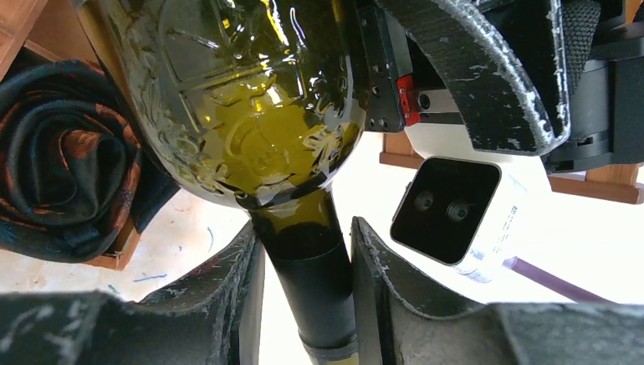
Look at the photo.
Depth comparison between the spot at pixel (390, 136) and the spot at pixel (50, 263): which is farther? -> spot at pixel (390, 136)
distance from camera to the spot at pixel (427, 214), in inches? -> 6
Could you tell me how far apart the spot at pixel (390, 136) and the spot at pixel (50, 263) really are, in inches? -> 15
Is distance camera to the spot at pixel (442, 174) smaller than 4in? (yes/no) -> No.
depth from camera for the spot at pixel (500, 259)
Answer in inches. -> 5
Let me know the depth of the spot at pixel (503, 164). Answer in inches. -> 5
